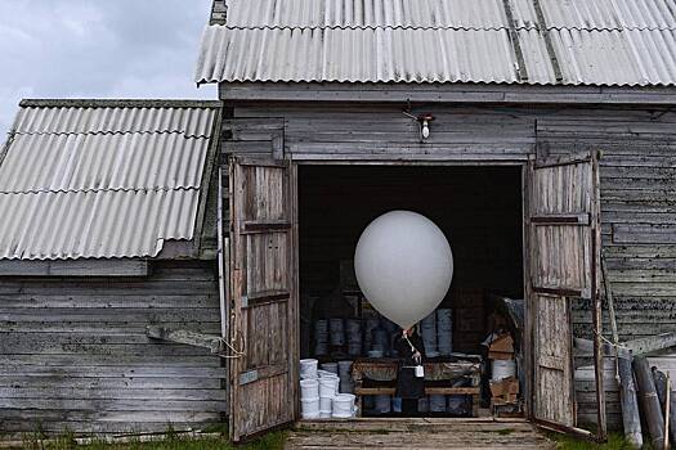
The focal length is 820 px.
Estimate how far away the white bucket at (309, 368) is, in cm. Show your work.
Endpoints: (308, 358), (308, 378)
Physical span ≈ 21.8 cm
Apparent span = 378 - 358 = 20 px
Depth = focal length · physical span / apparent span = 820 · 21.8 / 20 = 893.8 cm
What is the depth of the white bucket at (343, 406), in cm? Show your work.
Endpoints: (343, 393), (343, 418)
Physical span ≈ 26.8 cm
Apparent span = 418 - 393 = 25 px
Depth = focal length · physical span / apparent span = 820 · 26.8 / 25 = 879.0 cm
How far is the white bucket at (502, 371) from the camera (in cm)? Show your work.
Endpoints: (491, 370), (515, 370)
Physical span ≈ 27.7 cm
Apparent span = 515 - 491 = 24 px
Depth = focal length · physical span / apparent span = 820 · 27.7 / 24 = 946.4 cm
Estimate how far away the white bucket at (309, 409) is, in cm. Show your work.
Endpoints: (309, 397), (309, 419)
Physical span ≈ 22.4 cm
Apparent span = 419 - 397 = 22 px
Depth = focal length · physical span / apparent span = 820 · 22.4 / 22 = 834.9 cm
